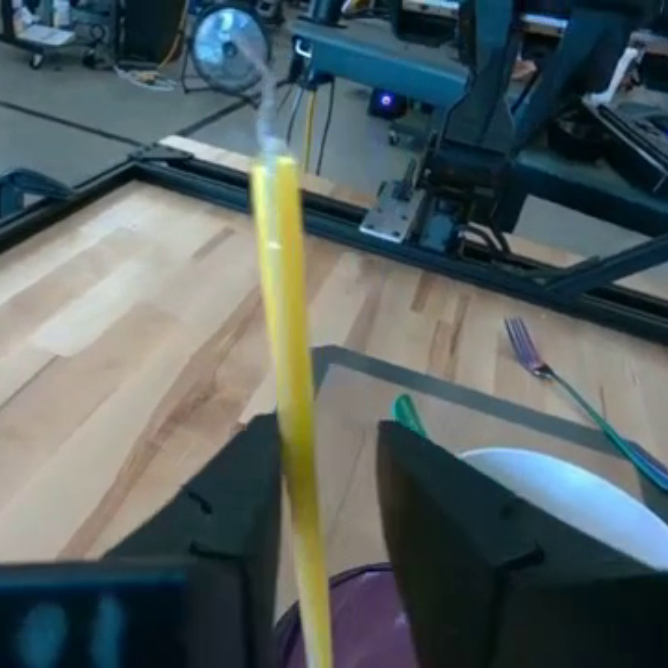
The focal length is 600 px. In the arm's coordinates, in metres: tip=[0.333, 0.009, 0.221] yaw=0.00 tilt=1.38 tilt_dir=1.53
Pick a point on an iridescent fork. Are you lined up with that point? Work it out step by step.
Iridescent fork: pixel (654, 470)
Going straight down, the gripper lands: below the picture
Offset right in the picture ≈ 0.314 m
Offset up in the picture ≈ 0.251 m
Picture right, in the arm's axes = (cos(yaw), sin(yaw)) = (cos(0.00), sin(0.00)) = (1.000, 0.000)
Picture up, in the arm's axes = (-sin(yaw), cos(yaw)) = (0.000, 1.000)
Move = offset right × picture right + offset up × picture up = 0.314 × (1.000, 0.000) + 0.251 × (0.000, 1.000) = (0.314, 0.251) m
Goal = tip + move = (0.333, 0.009) + (0.314, 0.251) = (0.647, 0.260) m
Distance to move = √(0.314² + 0.251²) = 0.402 m
Lined up (within 0.02 m)? 0.402 ≥ 0.02, so no
